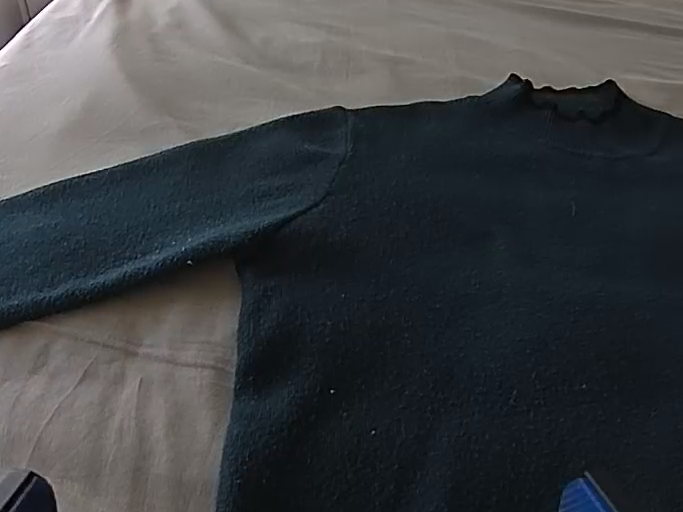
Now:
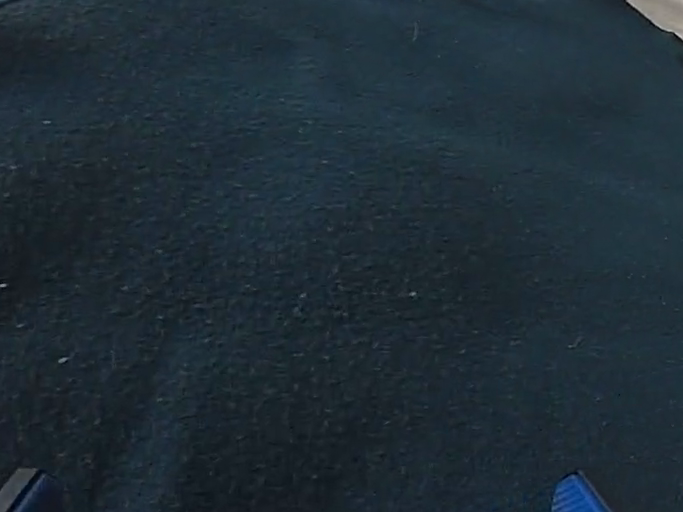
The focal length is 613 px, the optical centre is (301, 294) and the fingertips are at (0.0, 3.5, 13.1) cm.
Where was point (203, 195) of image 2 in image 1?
[447, 337]
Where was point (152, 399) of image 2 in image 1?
[428, 453]
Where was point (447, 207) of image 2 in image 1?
[603, 330]
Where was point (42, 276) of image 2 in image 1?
[355, 387]
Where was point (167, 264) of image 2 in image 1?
[430, 378]
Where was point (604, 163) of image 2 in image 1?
out of view
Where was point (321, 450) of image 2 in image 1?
[530, 482]
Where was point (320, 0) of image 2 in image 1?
[502, 198]
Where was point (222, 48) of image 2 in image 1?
[444, 241]
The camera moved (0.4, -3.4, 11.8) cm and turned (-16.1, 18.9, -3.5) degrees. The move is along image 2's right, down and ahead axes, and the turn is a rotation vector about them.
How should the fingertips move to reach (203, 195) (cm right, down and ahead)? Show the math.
In image 1: (447, 337)
Lens distortion: too large to triangulate
Depth ≈ 19.2 cm
Right of the camera = (x - centre x) × depth / focal length = (203 - 301) × 19.2 / 613 = -3.1 cm
Down from the camera = (y - centre y) × depth / focal length = (195 - 294) × 19.2 / 613 = -3.1 cm
From the fingertips = (right, down, depth) - fingertips = (-3.1, -3.1, 19.2) - (0.0, 3.5, 13.1) = (-3.1, -6.6, 6.1) cm
Is that point where the fingertips would close? no
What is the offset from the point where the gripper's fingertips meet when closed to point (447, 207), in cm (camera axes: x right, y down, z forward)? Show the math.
In image 1: (603, 330)
Lens distortion: too large to triangulate
Depth ≈ 23.0 cm
Right of the camera ≈ 5.6 cm
Down from the camera ≈ -3.4 cm
From the fingertips = (right, down, depth) - fingertips = (5.6, -3.4, 23.0) - (0.0, 3.5, 13.1) = (5.6, -6.9, 9.9) cm
Is that point where the fingertips would close? no
